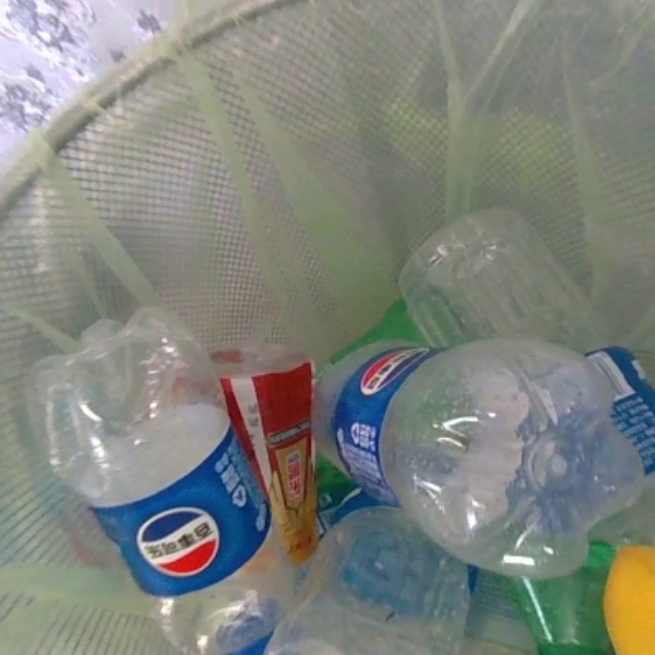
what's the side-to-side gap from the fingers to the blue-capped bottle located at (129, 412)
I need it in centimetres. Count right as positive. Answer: -5.2
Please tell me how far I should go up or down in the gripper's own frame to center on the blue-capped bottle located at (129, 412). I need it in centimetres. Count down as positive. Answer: +4.0
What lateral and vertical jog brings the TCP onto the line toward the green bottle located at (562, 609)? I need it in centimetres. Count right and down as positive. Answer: [+11.1, +13.5]
